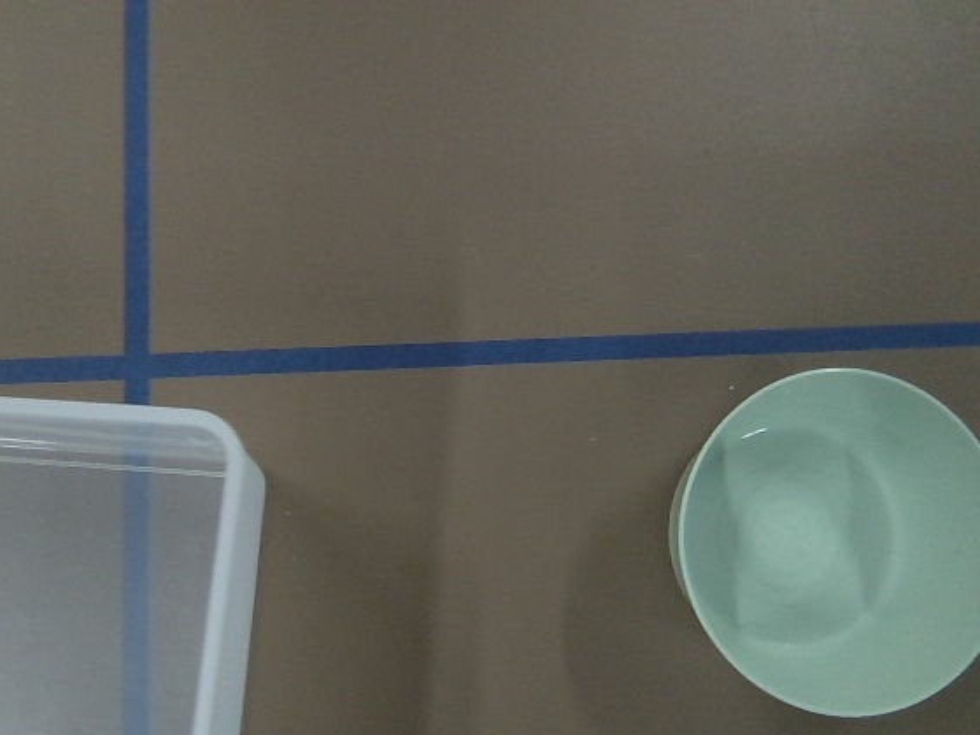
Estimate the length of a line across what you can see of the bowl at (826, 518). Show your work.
True span ≈ 12.1 cm
Edges: (824, 369), (824, 713)
Span in pixels = 713 − 369 = 344 px
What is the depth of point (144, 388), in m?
0.322
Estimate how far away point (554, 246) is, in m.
0.333
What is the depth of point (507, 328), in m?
0.329
